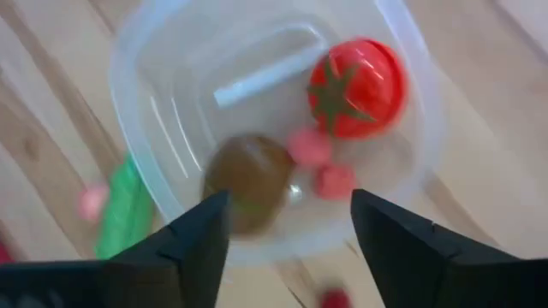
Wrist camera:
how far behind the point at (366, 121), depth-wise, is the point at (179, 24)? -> about 35 millimeters
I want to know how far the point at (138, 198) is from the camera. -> about 199 millimeters
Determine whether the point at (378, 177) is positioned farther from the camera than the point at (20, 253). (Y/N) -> N
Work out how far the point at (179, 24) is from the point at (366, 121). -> about 132 millimeters
